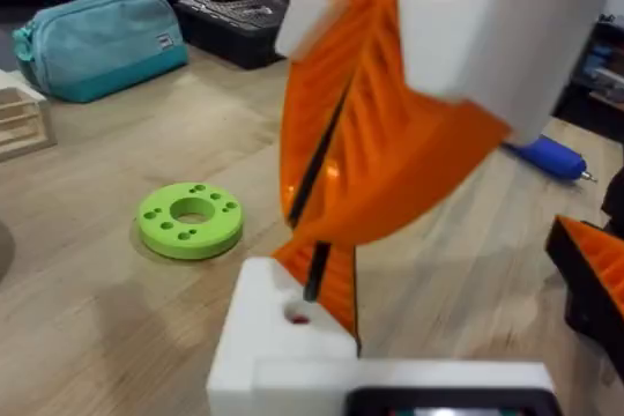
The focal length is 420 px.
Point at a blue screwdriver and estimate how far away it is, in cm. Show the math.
Position in the image: (548, 155)
Opposite edges: (544, 173), (559, 144)
Span in the image = √((559 − 544)² + (173 − 144)²) = 33 px
Physical span ≈ 4.7 cm
Distance = focal length × physical span / span in the image = 420 × 4.7 / 33 = 59.8 cm
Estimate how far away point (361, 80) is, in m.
0.13
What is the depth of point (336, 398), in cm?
9.6
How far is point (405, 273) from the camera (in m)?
0.41
